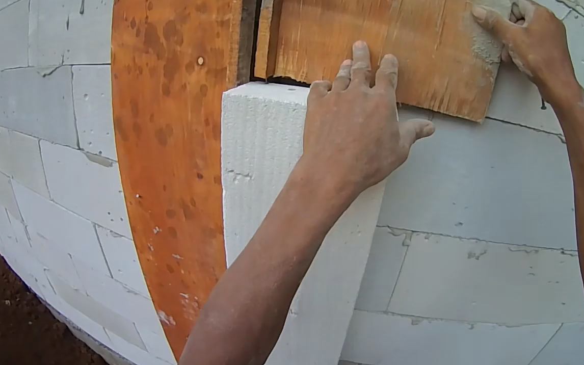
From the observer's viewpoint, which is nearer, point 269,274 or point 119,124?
point 269,274

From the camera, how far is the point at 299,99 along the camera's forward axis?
33.7 centimetres

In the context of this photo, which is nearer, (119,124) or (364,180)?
(364,180)

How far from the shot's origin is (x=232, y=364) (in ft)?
0.767

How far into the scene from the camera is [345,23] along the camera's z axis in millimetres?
354

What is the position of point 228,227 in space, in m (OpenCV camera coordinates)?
(-0.088, 0.063, 0.429)

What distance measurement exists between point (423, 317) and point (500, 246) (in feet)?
0.690

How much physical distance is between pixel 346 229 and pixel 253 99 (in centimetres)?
18.9

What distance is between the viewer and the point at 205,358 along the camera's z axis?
230 millimetres

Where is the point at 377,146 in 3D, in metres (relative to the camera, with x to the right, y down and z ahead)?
(0.074, -0.031, 0.265)

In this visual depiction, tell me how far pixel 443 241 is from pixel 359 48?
327 millimetres

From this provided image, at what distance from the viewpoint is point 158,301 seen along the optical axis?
2.487 ft

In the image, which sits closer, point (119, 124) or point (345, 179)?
point (345, 179)

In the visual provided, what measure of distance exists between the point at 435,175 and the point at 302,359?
417 mm

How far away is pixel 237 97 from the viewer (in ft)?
1.135

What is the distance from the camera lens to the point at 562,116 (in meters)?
0.228

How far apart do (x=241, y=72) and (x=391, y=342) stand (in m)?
0.594

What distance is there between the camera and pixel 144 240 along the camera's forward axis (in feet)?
2.148

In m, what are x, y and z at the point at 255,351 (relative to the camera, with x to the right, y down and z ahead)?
(-0.035, 0.146, 0.245)

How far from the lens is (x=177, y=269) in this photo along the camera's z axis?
0.651 meters

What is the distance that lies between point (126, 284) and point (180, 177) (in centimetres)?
50.3
